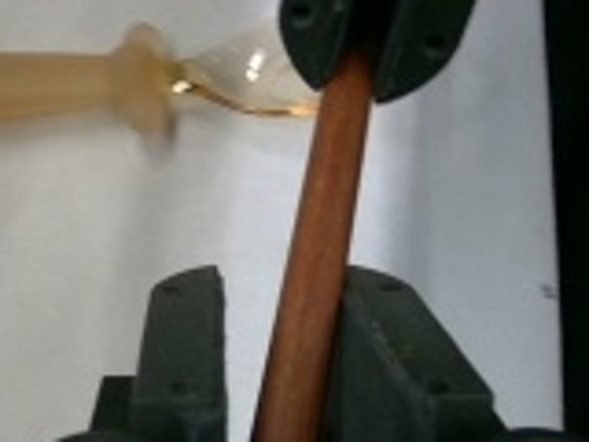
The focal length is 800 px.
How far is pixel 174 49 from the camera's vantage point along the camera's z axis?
19.0cm

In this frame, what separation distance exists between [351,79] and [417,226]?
8.1 centimetres

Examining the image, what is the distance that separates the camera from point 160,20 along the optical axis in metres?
0.193

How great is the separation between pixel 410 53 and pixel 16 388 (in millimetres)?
106

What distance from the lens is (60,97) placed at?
0.173 meters

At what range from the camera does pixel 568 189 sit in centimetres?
21.3

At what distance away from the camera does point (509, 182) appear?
0.179 metres

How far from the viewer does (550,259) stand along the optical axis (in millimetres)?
172

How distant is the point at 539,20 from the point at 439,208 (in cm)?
5.6

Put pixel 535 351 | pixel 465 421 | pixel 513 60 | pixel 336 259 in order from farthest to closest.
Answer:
pixel 513 60 → pixel 535 351 → pixel 336 259 → pixel 465 421

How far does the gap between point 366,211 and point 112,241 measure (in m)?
0.055

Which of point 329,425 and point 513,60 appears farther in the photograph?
point 513,60

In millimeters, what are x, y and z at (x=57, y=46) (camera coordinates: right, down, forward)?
(-57, -42, 189)

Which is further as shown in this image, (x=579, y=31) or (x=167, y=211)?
(x=579, y=31)

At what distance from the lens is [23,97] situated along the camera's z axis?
170mm

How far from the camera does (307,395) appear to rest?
3.41 inches

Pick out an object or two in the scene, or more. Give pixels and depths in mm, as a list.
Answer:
- stick (314, 230): 93 mm

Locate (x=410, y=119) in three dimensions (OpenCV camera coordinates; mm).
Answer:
(25, -22, 184)
